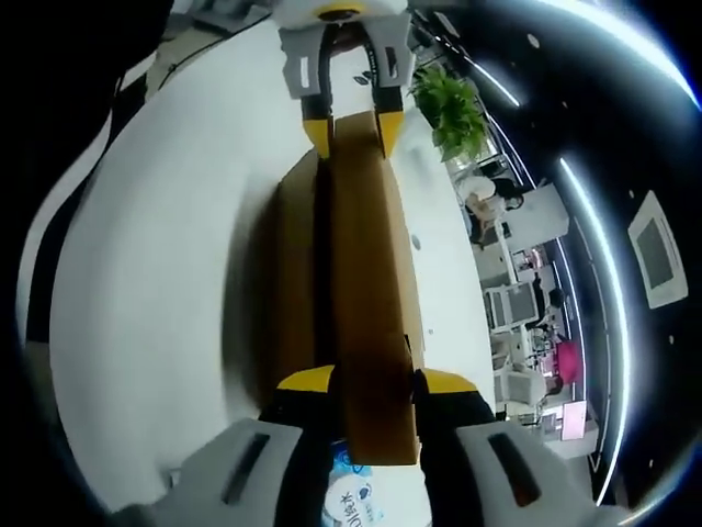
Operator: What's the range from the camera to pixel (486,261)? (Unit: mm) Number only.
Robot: 2850
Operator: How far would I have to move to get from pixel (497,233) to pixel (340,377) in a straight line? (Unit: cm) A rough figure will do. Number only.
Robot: 317
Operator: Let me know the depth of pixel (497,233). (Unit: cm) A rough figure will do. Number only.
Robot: 269
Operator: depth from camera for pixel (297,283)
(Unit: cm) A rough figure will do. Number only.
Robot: 18
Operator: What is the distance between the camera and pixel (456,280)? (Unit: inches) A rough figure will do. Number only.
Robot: 29
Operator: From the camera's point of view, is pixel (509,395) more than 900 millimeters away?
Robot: yes
